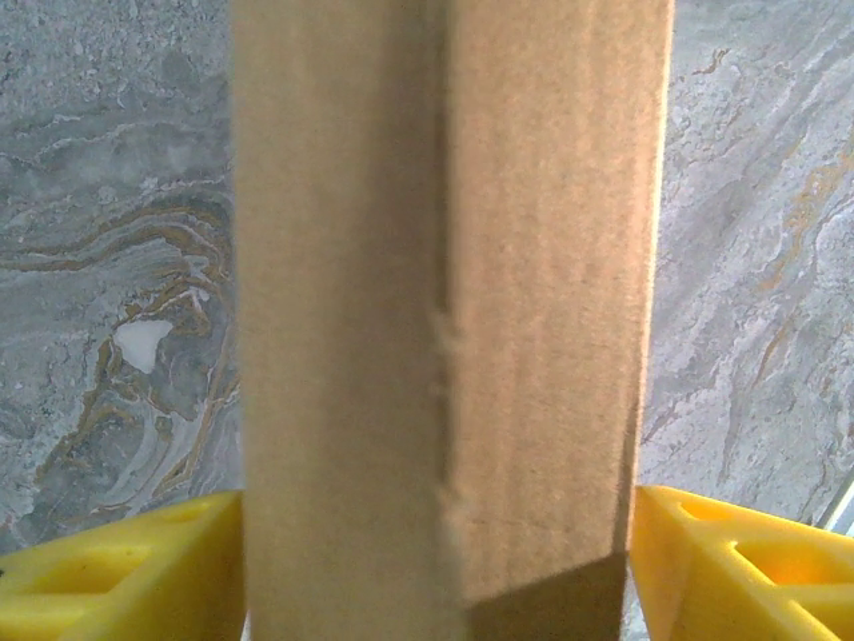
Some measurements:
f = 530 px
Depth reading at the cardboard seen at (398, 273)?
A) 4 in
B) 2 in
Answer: B) 2 in
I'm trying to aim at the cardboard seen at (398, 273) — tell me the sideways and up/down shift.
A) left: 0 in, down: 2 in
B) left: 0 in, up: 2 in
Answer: B) left: 0 in, up: 2 in
